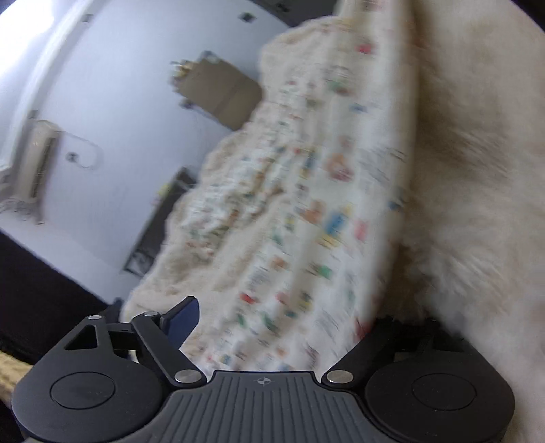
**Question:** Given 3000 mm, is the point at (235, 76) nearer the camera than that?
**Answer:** yes

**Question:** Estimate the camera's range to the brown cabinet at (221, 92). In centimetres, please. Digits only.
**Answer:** 154.9

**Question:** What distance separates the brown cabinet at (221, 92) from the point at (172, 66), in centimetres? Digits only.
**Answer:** 68.5

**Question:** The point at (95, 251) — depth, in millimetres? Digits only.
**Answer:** 2324

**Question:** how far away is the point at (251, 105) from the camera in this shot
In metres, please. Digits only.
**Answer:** 1.623

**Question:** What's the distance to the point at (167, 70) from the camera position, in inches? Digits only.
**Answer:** 67.4

